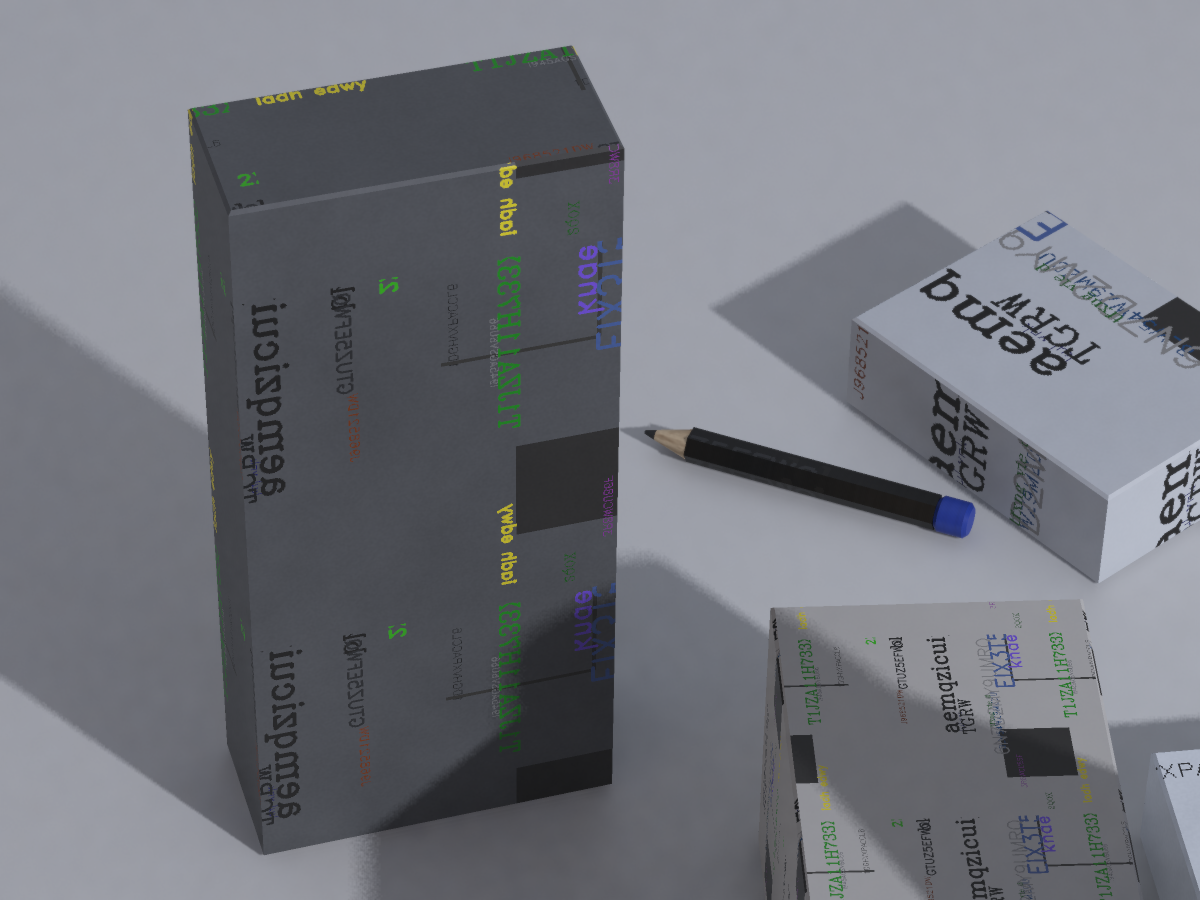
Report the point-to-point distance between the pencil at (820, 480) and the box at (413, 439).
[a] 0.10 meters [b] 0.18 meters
b

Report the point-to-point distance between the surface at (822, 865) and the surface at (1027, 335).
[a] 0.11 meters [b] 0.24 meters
b

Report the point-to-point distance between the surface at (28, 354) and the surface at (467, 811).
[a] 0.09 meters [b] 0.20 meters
b

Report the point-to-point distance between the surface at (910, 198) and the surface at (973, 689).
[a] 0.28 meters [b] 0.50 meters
a

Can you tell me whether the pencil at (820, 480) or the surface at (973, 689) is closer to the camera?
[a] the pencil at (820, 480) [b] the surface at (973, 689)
b

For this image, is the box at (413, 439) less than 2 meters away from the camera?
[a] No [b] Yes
b

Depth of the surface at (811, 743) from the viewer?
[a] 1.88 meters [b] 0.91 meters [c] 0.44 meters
b

